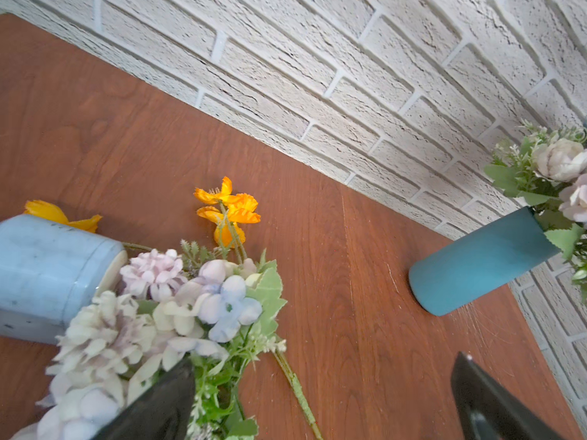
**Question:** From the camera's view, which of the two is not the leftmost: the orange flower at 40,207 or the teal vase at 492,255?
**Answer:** The teal vase.

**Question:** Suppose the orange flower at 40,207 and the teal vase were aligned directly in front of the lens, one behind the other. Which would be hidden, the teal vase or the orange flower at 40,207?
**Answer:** The teal vase.

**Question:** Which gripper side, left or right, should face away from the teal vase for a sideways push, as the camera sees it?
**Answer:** Left.

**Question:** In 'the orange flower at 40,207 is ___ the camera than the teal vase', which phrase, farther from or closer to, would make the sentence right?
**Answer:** Closer to.

